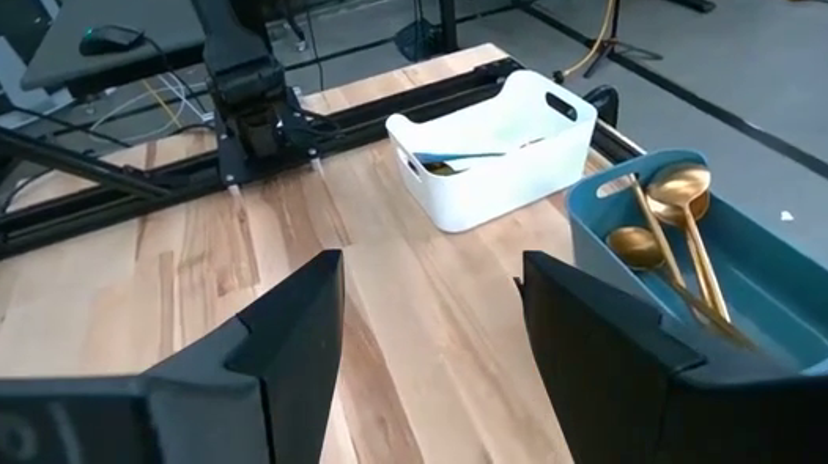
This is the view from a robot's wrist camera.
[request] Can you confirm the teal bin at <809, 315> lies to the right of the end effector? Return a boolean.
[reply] True
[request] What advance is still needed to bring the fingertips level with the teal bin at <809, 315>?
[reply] Still 0.225 meters.
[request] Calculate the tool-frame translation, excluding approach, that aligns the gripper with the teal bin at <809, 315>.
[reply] Move 0.303 meters right and 0.173 meters down.
